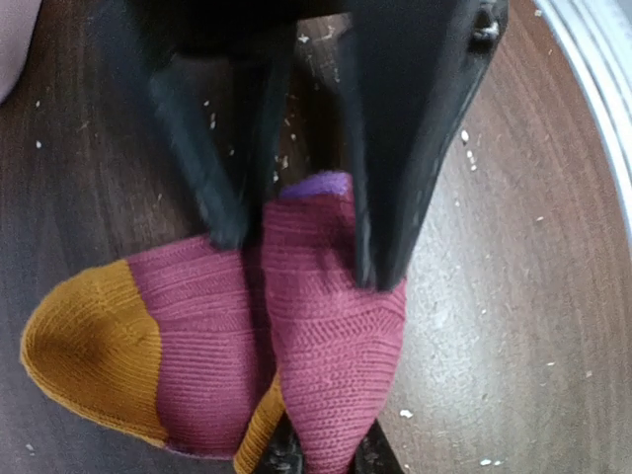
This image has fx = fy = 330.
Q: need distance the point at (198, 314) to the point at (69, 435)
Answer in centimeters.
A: 8 centimeters
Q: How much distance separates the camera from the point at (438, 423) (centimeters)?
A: 11 centimeters
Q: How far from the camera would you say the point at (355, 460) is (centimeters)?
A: 6 centimeters
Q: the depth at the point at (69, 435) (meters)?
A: 0.09 meters
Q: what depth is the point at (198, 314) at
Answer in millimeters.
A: 96 millimeters
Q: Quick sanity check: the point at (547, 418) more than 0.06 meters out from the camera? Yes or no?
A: Yes
